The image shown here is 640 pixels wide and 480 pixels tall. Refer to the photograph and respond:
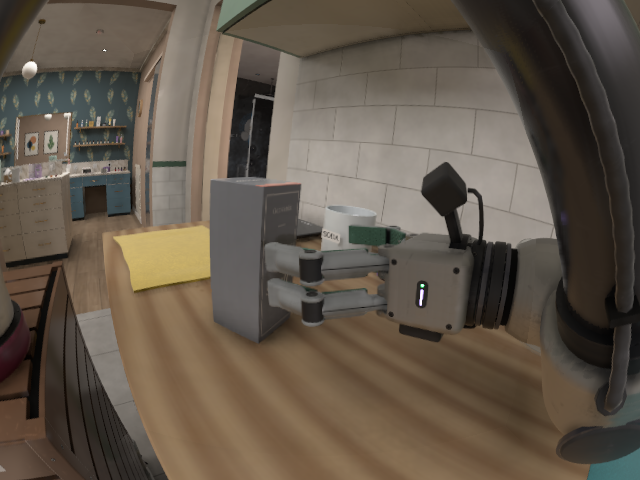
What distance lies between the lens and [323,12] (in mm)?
480

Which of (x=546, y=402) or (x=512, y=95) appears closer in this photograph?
(x=512, y=95)

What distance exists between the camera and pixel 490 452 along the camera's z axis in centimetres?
14.9

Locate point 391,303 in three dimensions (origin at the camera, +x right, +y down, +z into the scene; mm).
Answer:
(49, 44, 181)

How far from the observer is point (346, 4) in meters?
0.434

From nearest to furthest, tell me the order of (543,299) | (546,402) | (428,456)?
(546,402)
(543,299)
(428,456)

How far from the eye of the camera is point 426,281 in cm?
16.3

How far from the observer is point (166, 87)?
1429 millimetres

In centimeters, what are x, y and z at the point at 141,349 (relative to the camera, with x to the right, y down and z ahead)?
(-18.9, 11.6, 23.2)

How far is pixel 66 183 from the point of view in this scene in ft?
7.239

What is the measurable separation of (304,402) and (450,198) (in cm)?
20.0

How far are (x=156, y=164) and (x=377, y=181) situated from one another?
5.135 feet

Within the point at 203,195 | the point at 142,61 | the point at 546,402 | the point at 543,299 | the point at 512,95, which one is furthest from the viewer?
the point at 142,61

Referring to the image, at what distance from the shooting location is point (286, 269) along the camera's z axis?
0.193m

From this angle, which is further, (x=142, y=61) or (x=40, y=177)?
(x=142, y=61)

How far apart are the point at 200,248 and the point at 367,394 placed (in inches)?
17.28

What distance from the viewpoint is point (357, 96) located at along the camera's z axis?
67.3cm

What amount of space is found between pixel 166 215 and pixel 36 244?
6.331ft

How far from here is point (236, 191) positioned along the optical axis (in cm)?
24.9

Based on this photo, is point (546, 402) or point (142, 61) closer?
point (546, 402)

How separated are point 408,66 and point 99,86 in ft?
18.307

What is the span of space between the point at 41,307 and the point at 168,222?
1.585 metres

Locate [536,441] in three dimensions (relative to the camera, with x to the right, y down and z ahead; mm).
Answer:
(199, 185, 146)
